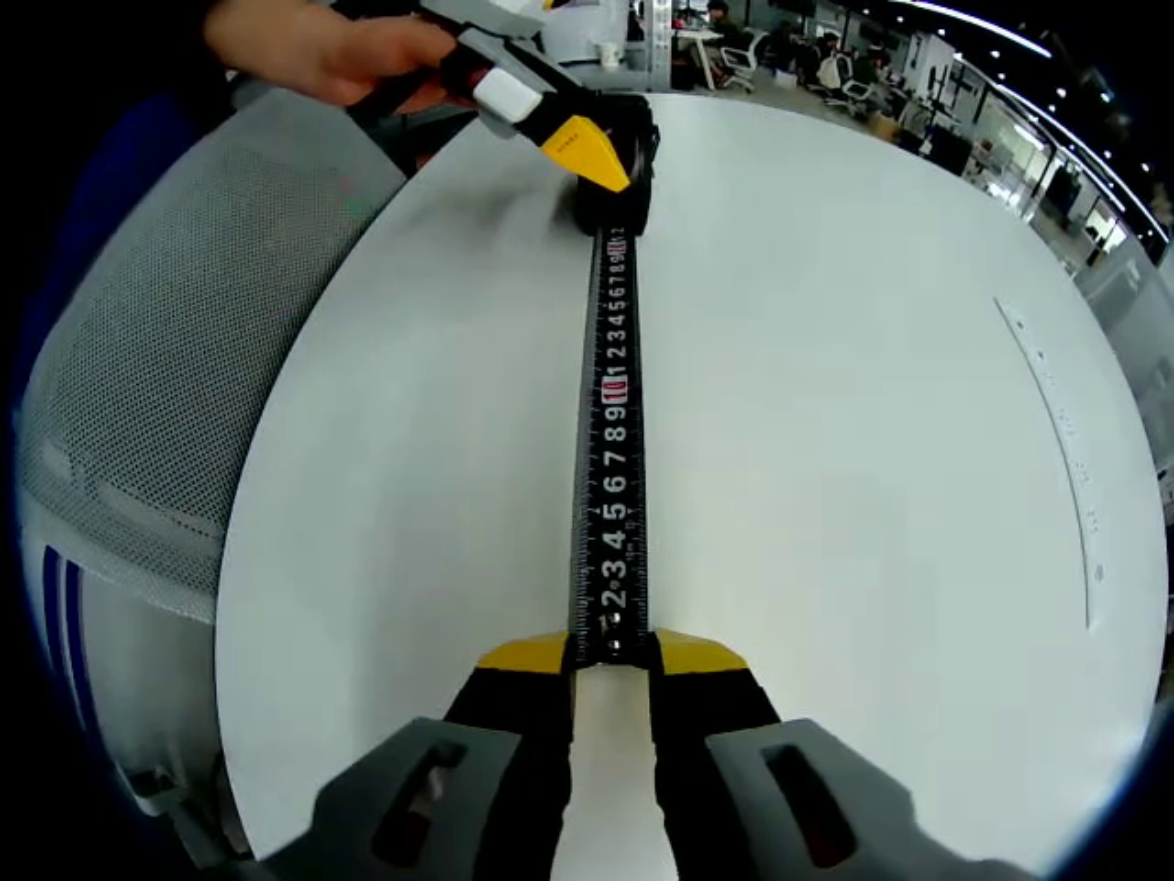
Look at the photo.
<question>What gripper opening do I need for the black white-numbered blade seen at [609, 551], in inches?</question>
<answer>About 1 inch</answer>
